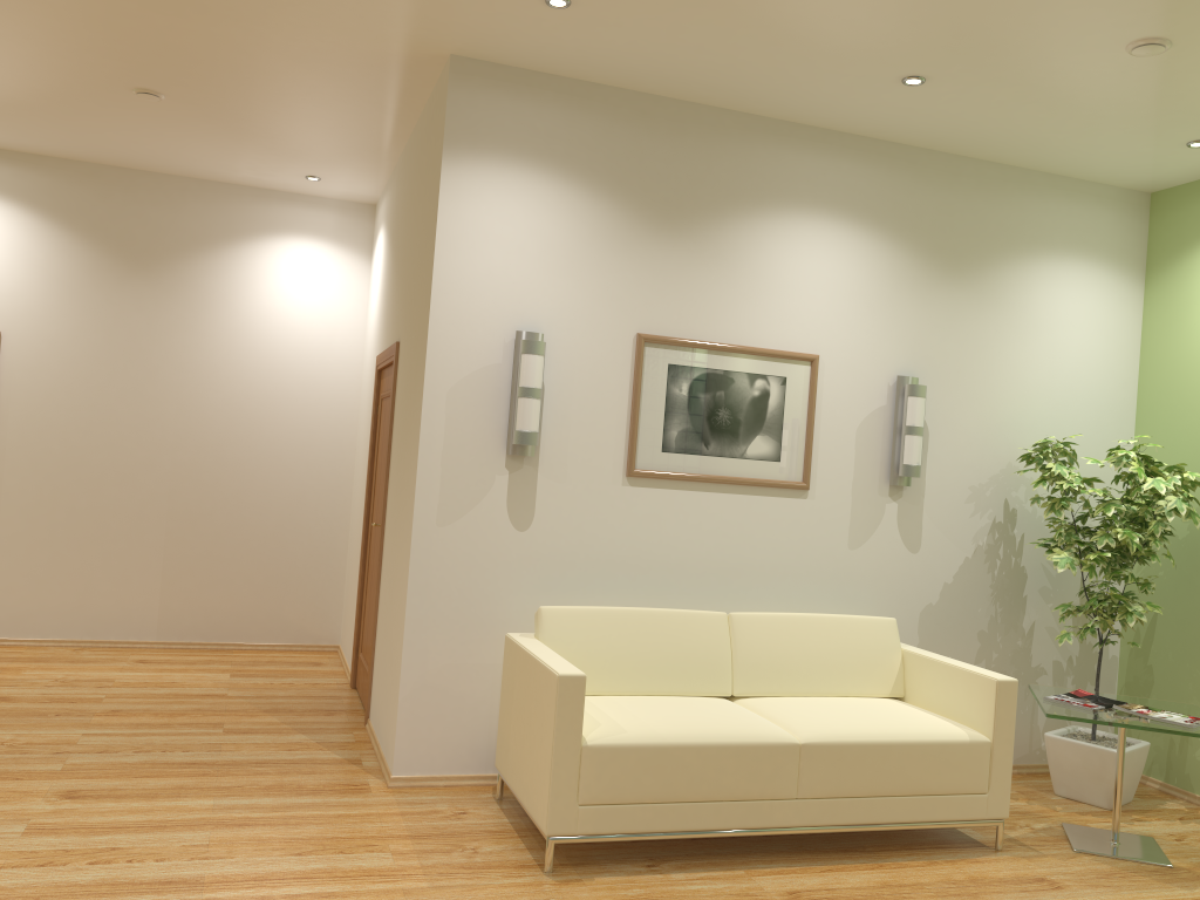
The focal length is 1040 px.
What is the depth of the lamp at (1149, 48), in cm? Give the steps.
Opposite edges: (1126, 48), (1171, 43)
Actual size ≈ 17.9 cm
Size in the image = √((1171 - 1126)² + (48 - 43)²) = 45 px
Distance = focal length × actual size / size in the image = 1040 × 17.9 / 45 = 413.7 cm
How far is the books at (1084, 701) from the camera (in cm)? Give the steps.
Opposite edges: (1046, 697), (1122, 704)
Actual size ≈ 34.8 cm
Size in the image = √((1122 - 1046)² + (704 - 697)²) = 76 px
Distance = focal length × actual size / size in the image = 1040 × 34.8 / 76 = 476.2 cm
